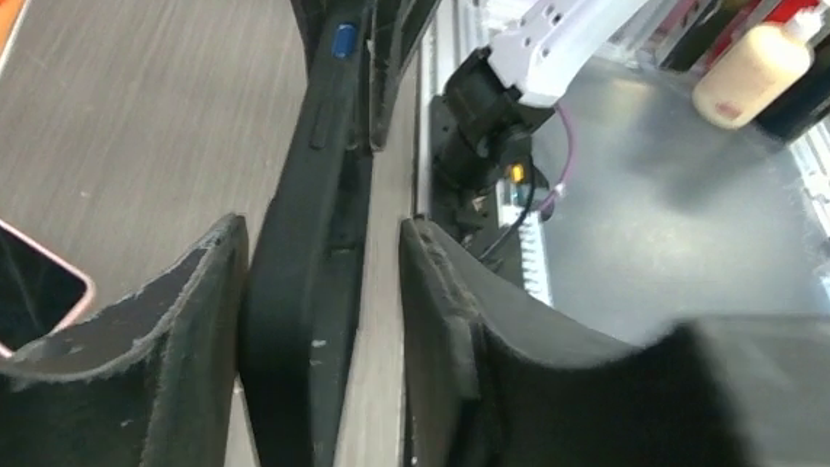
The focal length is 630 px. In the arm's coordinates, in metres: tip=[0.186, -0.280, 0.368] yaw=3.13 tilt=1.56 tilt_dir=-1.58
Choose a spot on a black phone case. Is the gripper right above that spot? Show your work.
Black phone case: pixel (308, 309)
Going straight down, the gripper lands at: (329, 227)
Gap right in the picture ≈ -0.007 m
Gap up in the picture ≈ -0.029 m
Picture right, in the arm's axes = (cos(yaw), sin(yaw)) = (cos(3.13), sin(3.13)) = (-1.000, 0.012)
Picture up, in the arm's axes = (-sin(yaw), cos(yaw)) = (-0.012, -1.000)
Move = gap right × picture right + gap up × picture up = -0.007 × (-1.000, 0.012) + (-0.029) × (-0.012, -1.000) = (0.007, 0.029) m
Goal = tip + move = (0.186, -0.280) + (0.007, 0.029) = (0.193, -0.251) m
Distance to move = √(0.007² + 0.029²) = 0.030 m
Lined up (within 0.02 m)? 0.030 ≥ 0.02, so no
